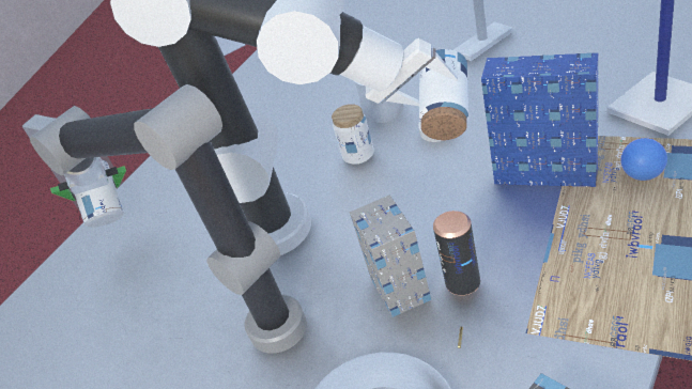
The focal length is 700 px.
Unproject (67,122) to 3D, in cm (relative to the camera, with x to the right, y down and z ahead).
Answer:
(-39.8, -10.3, 98.6)

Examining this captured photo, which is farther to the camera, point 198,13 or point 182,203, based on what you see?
point 182,203

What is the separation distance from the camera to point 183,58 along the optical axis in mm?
977

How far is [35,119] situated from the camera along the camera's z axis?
2.007 m

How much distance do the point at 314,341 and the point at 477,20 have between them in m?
0.814

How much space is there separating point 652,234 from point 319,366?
1.746 ft

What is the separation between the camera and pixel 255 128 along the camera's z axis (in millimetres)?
1107

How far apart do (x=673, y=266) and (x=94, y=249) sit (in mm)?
1012

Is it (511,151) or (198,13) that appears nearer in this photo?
(198,13)

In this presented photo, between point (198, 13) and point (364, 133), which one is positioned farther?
point (364, 133)

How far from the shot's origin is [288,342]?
104.2 centimetres

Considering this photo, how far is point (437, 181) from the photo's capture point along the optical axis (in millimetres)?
1257

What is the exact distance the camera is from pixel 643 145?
43.51 inches

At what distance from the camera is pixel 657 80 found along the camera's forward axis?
122.8 centimetres

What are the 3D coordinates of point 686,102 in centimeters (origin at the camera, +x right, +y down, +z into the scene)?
(58.6, -15.9, 123.5)

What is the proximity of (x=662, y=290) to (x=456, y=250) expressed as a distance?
0.288m

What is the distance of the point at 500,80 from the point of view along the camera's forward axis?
1067mm
